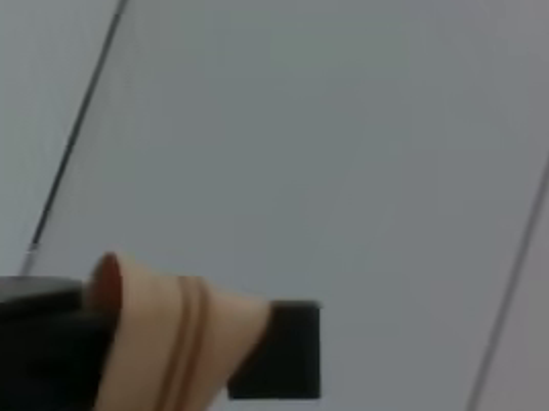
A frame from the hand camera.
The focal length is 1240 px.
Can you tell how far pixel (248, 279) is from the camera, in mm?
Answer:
approximately 672 millimetres
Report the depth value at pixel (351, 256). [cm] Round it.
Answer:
approximately 62 centimetres
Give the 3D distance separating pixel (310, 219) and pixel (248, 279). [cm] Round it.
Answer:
approximately 5 centimetres
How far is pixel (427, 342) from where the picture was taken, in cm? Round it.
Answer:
approximately 57 centimetres
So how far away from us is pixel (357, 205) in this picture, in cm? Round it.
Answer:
approximately 63 centimetres
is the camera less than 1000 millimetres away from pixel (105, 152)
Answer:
yes
